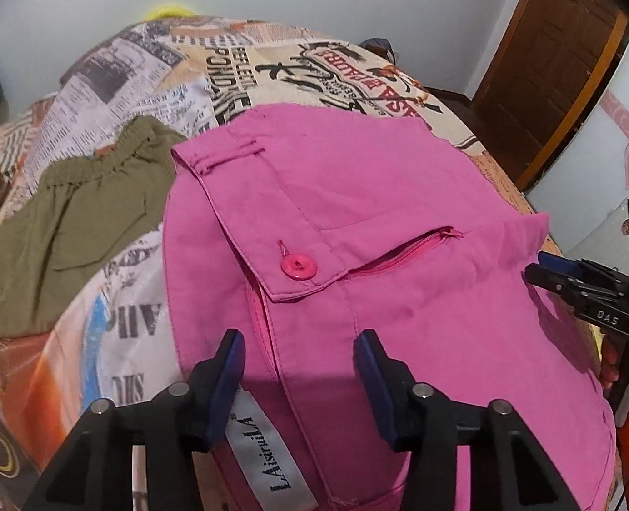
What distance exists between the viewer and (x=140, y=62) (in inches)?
12.15

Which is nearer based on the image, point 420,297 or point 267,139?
point 420,297

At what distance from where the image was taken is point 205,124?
253 millimetres

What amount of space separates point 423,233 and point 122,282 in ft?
0.650

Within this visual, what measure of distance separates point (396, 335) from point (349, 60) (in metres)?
0.474

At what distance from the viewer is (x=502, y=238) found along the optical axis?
0.188 metres

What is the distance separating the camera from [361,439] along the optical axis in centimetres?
9.4

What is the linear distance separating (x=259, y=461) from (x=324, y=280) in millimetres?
85

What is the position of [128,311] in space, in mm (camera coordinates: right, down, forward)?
(-95, 28, 118)

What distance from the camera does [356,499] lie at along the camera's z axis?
3.07 inches

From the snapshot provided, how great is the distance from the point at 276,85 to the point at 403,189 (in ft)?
0.709

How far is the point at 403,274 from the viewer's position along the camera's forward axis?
5.85 inches

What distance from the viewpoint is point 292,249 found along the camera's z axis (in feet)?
0.446

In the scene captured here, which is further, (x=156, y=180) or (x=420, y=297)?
(x=156, y=180)

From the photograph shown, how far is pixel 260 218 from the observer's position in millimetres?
142

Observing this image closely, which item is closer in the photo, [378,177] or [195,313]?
[195,313]

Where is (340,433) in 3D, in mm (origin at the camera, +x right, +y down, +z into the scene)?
(11, 71, 94)

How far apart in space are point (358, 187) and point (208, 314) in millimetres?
120

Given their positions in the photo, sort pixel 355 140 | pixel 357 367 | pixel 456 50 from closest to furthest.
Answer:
pixel 357 367, pixel 355 140, pixel 456 50

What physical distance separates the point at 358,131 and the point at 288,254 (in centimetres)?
16.1

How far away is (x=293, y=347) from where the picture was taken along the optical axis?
113mm

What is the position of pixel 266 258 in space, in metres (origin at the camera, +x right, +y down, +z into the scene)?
(-0.023, 0.001, 0.129)

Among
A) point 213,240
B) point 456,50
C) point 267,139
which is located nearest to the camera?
point 213,240
